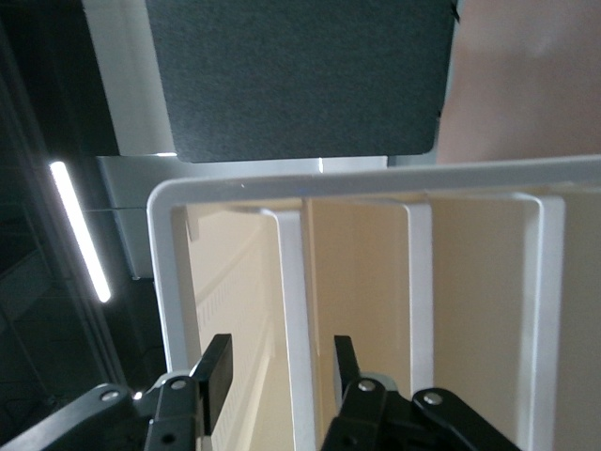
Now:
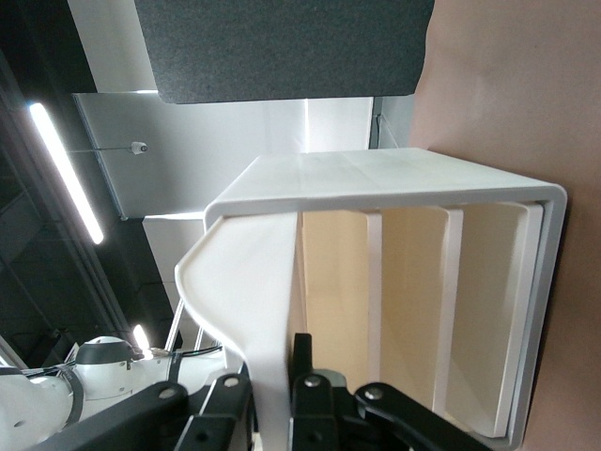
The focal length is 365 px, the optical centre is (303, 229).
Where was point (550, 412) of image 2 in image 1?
out of view
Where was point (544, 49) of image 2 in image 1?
out of view
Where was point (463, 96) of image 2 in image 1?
[510, 98]
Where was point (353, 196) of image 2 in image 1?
[386, 173]
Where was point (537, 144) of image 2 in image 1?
out of view
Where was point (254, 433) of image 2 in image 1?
moved
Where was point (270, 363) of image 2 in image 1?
moved
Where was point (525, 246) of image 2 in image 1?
out of view
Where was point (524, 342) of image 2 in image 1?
out of view
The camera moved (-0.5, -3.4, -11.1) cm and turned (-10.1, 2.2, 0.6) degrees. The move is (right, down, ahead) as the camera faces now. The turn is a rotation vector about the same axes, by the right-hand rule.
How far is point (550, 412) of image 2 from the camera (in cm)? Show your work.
Match in image 1: out of view, so can't triangulate
Depth ≈ 32.2 cm
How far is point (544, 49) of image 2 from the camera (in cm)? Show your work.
Match in image 1: out of view, so can't triangulate
Depth ≈ 31.8 cm
